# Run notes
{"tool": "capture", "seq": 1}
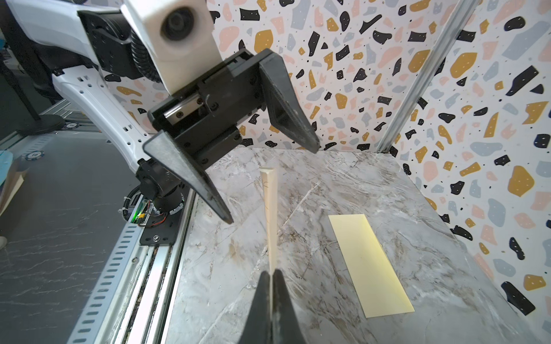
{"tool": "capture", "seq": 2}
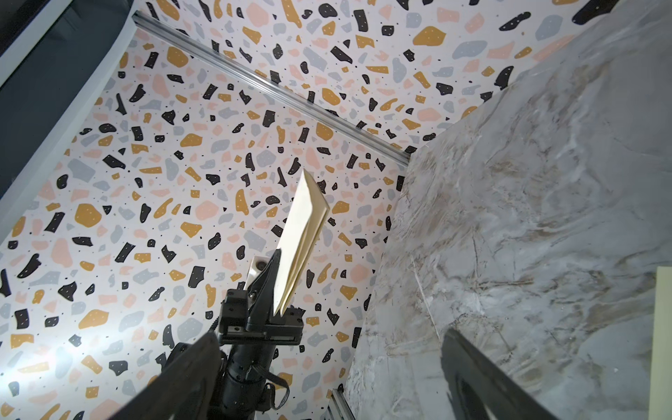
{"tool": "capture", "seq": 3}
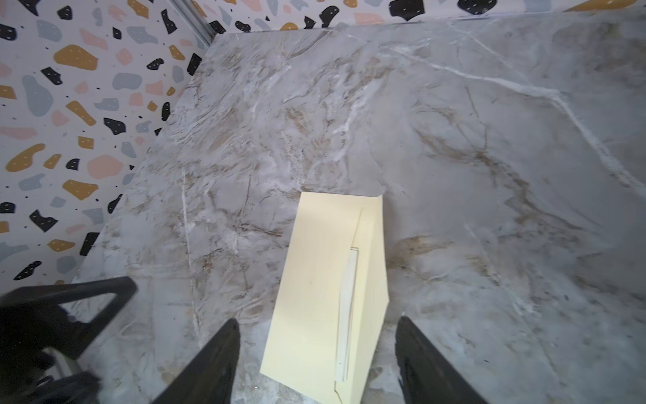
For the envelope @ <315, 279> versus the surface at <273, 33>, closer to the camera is the envelope @ <315, 279>.
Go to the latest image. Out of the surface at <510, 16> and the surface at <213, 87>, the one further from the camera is the surface at <213, 87>.
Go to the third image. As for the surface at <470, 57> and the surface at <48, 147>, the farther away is the surface at <48, 147>.
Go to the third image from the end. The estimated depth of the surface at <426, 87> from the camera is 0.655 metres.
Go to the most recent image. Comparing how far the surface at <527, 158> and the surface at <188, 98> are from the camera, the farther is the surface at <188, 98>.
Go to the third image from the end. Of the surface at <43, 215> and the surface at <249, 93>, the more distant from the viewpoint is the surface at <43, 215>.
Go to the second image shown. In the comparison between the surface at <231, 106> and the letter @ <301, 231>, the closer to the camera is the letter @ <301, 231>.
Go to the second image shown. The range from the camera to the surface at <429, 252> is 0.509 metres.
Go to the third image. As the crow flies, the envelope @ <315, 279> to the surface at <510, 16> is 0.425 metres.
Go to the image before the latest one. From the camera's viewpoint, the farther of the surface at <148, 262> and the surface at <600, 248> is the surface at <148, 262>.
